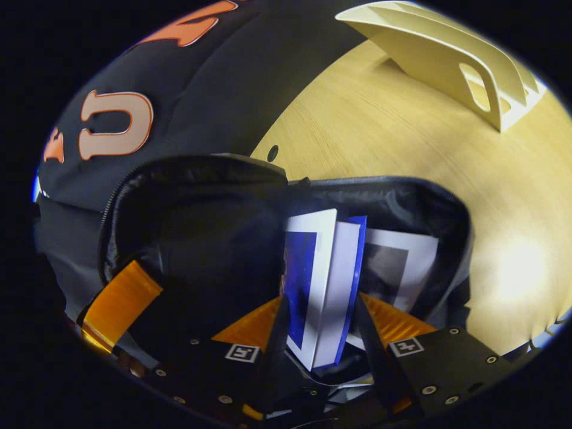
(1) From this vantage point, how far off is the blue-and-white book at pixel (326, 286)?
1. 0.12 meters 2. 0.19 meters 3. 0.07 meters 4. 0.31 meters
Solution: 1. 0.12 meters
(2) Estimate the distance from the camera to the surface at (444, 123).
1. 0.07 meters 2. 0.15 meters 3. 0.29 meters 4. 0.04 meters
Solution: 2. 0.15 meters
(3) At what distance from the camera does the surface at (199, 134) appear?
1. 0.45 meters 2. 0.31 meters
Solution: 1. 0.45 meters
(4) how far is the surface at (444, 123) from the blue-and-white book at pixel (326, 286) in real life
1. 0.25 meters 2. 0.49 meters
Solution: 1. 0.25 meters
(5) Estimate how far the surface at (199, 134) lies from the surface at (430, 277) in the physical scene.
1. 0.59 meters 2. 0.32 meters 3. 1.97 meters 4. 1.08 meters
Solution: 1. 0.59 meters
